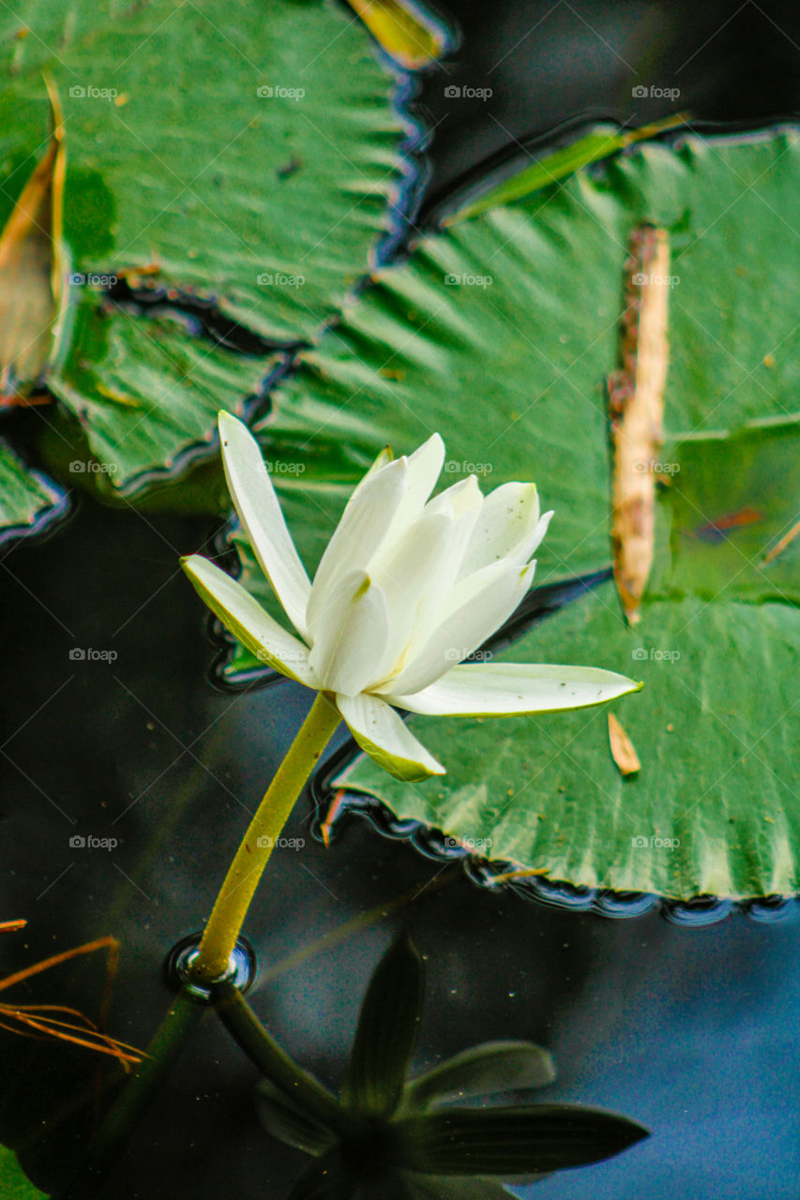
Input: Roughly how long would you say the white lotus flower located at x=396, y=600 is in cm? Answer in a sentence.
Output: It measures roughly 9.9 cm.
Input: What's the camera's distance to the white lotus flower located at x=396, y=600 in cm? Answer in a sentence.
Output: The camera is 28.3 cm from the white lotus flower located at x=396, y=600.
